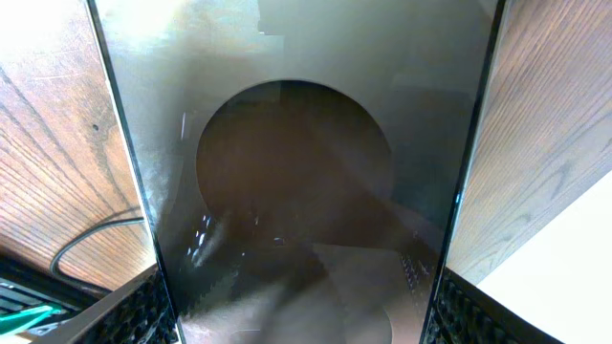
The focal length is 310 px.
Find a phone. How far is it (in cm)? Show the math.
Pixel: (298, 103)
Edge pixels: (133, 172), (467, 172)
Size in pixels = 467 - 133 = 334 px
Physical size ≈ 8.3 cm
Distance = focal length * physical size / size in pixels = 310 * 8.3 / 334 = 7.7 cm
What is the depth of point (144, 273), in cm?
8.1
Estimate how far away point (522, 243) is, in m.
0.654
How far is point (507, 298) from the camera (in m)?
0.768
